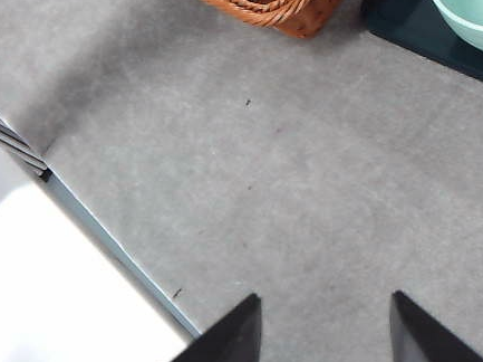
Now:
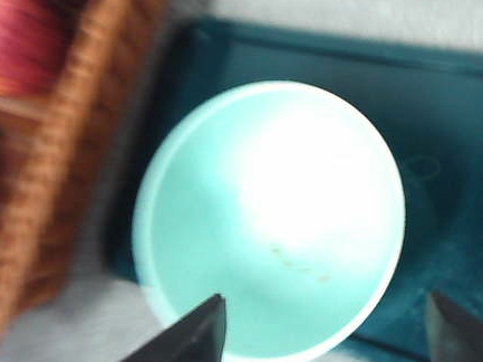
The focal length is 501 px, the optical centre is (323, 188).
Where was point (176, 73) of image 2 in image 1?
out of view
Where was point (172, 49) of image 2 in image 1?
out of view
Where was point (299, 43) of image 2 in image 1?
out of view
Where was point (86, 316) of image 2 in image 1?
[331, 52]
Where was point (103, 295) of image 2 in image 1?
[347, 42]
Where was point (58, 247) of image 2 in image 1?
out of view
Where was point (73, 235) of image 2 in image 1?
out of view
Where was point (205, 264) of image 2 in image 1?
[455, 3]
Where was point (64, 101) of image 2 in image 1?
out of view
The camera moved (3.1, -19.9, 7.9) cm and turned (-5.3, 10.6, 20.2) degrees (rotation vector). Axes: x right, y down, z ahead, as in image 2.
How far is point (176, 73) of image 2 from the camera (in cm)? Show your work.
Same point in image 1: out of view, so can't triangulate
Estimated depth: about 30.3 cm
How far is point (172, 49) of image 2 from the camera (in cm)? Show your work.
Same point in image 1: out of view, so can't triangulate
Estimated depth: about 30.6 cm
